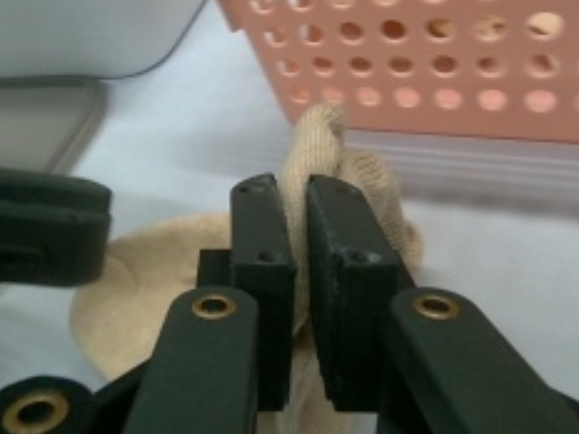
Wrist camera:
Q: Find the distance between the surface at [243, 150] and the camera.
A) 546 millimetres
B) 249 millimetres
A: B
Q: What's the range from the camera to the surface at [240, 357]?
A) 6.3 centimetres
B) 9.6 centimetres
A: A
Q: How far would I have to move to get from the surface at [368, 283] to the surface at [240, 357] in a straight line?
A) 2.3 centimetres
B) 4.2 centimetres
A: A
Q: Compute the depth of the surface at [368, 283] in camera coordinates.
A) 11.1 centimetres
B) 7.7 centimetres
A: B
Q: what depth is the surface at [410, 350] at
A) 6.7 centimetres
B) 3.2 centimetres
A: A
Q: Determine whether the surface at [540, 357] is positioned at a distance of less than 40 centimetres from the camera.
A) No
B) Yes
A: B
